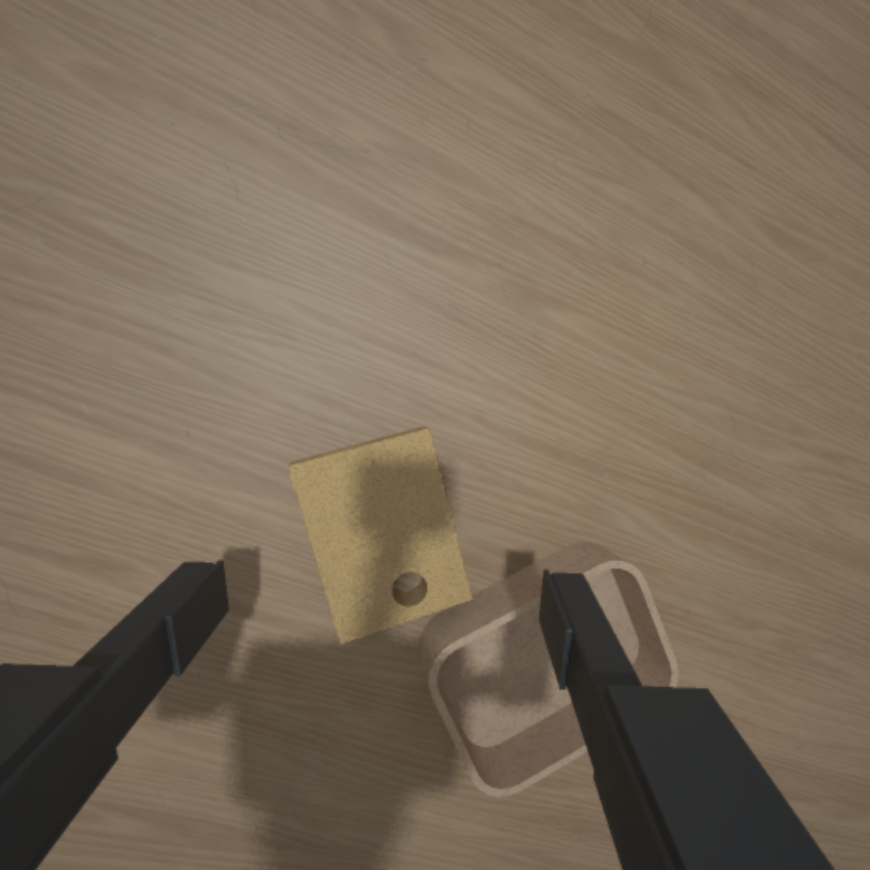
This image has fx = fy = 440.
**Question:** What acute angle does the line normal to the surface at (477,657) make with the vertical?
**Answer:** 0°.

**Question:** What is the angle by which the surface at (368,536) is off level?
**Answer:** 0°.

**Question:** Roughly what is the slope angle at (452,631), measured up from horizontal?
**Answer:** 89°.

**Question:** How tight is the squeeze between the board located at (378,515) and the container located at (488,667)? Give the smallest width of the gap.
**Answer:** 0.2 inches.

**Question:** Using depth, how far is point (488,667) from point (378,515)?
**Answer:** 3.7 inches.

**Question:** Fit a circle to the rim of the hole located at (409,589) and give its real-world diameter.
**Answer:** 0.6 inches.

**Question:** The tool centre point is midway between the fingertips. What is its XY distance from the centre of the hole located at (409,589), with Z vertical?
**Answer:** 0.8 inches.

